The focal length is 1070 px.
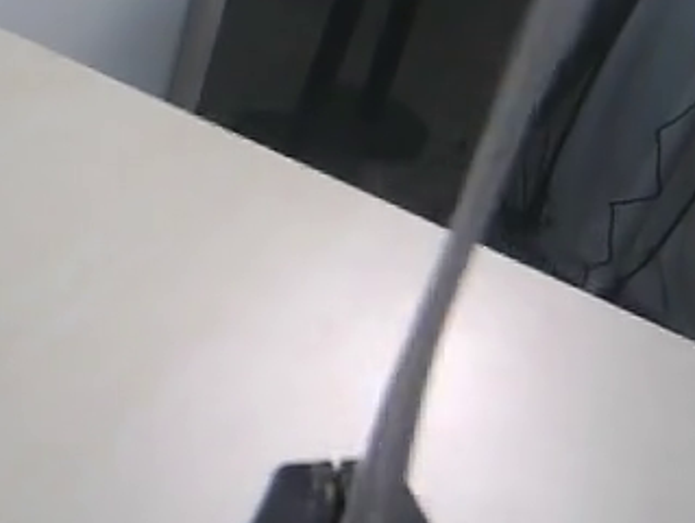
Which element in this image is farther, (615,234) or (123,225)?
(615,234)

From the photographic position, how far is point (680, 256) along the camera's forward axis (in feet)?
5.801

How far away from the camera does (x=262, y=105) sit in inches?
98.32

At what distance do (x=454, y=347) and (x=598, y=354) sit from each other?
108 mm

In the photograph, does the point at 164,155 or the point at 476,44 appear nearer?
the point at 164,155

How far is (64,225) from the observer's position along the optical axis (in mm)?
642

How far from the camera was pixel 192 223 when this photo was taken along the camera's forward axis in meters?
0.688

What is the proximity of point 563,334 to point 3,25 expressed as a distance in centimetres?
57.2

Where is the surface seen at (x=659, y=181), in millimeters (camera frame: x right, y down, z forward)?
(440, -113, 1530)

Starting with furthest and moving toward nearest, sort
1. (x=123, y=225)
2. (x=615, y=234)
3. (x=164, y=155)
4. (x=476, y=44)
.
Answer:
(x=476, y=44) > (x=615, y=234) > (x=164, y=155) > (x=123, y=225)

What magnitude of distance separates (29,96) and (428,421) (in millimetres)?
376

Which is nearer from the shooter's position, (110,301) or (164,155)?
(110,301)

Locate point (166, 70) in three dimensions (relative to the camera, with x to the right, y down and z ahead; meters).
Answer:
(-0.233, -0.246, 1.375)

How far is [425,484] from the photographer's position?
1.811ft

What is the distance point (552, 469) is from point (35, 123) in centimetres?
41.2

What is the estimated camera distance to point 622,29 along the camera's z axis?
76.05 inches

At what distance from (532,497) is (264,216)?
0.267 m

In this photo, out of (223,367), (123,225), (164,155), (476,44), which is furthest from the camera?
(476,44)

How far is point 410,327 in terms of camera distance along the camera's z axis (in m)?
0.668

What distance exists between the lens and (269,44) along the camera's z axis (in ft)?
9.184

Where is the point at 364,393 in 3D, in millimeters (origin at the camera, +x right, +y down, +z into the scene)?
(10, 74, 599)

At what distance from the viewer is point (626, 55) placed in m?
1.919

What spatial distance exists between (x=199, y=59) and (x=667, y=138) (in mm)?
663
